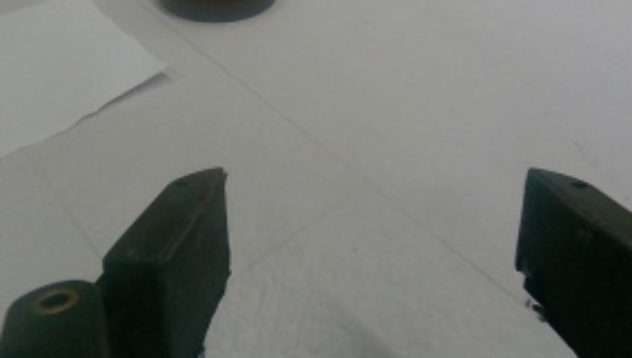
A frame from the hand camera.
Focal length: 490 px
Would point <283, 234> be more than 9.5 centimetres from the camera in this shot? Yes.
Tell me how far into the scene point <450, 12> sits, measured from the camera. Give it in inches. 10.9 inches.
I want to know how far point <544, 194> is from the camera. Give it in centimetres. 8.9 centimetres.
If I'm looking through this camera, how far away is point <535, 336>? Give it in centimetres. 14.5 centimetres.
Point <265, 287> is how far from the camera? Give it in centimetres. 15.4 centimetres.
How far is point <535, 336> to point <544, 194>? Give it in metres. 0.076 metres.
